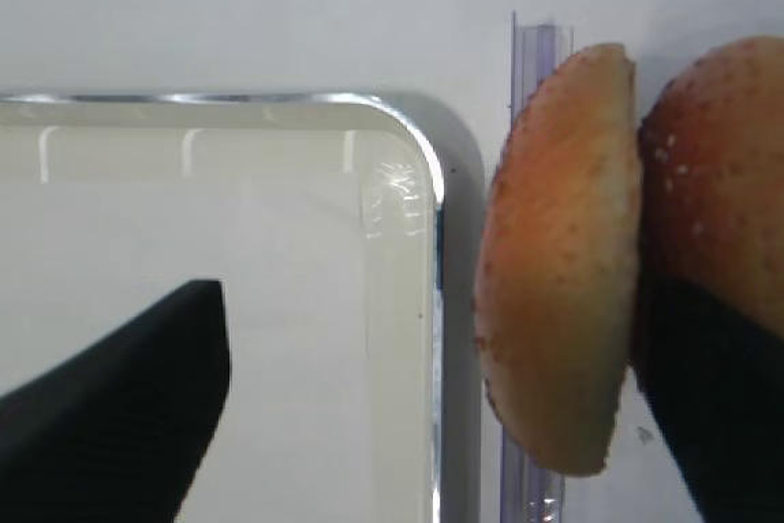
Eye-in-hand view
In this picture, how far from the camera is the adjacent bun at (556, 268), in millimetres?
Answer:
Close to 111 mm.
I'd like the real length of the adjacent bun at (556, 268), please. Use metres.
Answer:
I'd say 0.082 m.
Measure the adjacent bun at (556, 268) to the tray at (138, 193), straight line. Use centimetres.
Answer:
About 18.3 cm apart.
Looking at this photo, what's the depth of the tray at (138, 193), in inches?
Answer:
That's 9.5 in.
